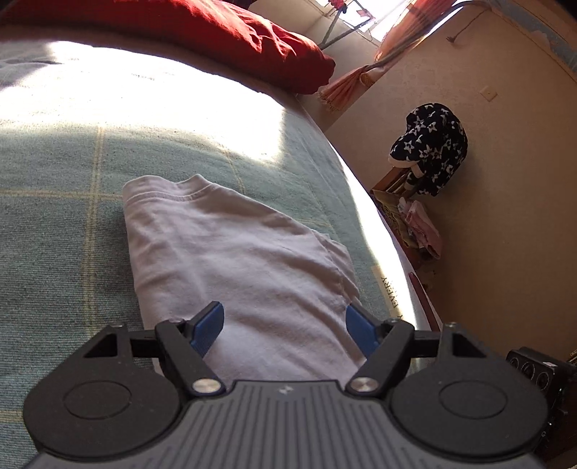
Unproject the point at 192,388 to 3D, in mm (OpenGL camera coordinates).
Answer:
(-25, -38, -61)

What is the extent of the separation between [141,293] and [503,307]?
160.2 centimetres

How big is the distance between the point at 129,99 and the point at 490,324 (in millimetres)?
1703

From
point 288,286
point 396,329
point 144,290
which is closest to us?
point 396,329

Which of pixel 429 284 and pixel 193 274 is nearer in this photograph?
pixel 193 274

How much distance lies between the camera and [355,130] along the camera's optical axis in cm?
170.6

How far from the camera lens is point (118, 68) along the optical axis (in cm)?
28.2

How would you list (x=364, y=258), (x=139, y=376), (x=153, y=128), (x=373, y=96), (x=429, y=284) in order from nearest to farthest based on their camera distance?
(x=139, y=376) < (x=153, y=128) < (x=364, y=258) < (x=429, y=284) < (x=373, y=96)

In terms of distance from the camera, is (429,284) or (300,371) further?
(429,284)

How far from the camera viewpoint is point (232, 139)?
361 mm

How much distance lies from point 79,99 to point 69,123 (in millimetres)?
55

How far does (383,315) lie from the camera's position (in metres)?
0.36

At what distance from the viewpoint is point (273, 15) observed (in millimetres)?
1793

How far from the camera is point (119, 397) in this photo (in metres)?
0.05

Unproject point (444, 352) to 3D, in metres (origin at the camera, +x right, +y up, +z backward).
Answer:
(0.050, -0.034, -0.069)

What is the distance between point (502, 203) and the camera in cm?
108.0

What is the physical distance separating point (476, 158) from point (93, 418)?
1.67 metres

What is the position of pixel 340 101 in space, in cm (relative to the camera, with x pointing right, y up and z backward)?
(41.7, 108.3, -181.0)

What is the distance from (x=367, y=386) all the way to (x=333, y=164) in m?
0.58

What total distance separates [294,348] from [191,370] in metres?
0.14

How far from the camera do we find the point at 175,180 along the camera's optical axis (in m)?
0.24

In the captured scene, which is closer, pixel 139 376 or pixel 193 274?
pixel 139 376

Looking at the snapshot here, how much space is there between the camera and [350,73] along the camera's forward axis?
168.9 centimetres
